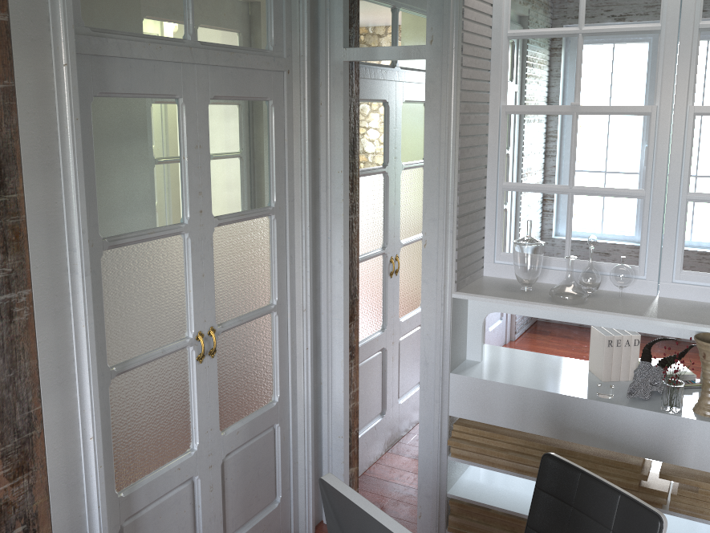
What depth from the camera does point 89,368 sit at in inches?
82.7

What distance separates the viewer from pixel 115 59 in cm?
213

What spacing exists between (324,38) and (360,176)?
2.63 feet

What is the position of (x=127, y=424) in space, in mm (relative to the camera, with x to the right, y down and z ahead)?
(-745, 515, 2370)

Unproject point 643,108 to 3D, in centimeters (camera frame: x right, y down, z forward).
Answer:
(112, -61, 270)

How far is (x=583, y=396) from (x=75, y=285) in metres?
1.86

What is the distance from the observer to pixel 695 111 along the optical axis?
103 inches

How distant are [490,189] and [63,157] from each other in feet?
5.84

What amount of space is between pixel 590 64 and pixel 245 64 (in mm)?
1362

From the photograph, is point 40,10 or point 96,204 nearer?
point 40,10

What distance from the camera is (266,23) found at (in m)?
2.76

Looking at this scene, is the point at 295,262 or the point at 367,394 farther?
the point at 367,394

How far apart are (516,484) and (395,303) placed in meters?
1.24

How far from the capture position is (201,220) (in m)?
2.54

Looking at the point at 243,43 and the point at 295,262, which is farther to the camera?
the point at 295,262

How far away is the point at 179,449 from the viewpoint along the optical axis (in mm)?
2605

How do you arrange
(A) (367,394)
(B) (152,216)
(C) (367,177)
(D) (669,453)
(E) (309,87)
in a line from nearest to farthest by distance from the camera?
(B) (152,216)
(D) (669,453)
(E) (309,87)
(C) (367,177)
(A) (367,394)

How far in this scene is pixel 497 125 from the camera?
3.00 m

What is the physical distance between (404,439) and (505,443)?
144 centimetres

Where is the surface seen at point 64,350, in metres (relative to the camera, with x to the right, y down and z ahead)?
(-0.82, 0.24, 2.05)

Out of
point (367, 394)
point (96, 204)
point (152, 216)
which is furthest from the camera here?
point (367, 394)

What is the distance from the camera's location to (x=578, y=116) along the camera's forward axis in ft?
9.37

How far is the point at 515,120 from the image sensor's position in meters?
2.98
